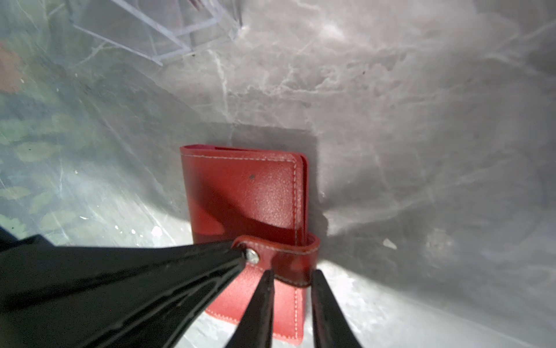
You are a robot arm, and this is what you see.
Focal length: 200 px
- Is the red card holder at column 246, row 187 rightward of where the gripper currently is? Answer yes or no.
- No.
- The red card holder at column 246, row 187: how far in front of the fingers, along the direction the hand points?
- 2.2 cm.
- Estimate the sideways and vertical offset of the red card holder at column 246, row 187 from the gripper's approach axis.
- 2.0 cm left and 3.6 cm up.
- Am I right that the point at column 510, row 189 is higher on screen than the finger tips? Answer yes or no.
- Yes.
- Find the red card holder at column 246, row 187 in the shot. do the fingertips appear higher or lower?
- Lower.
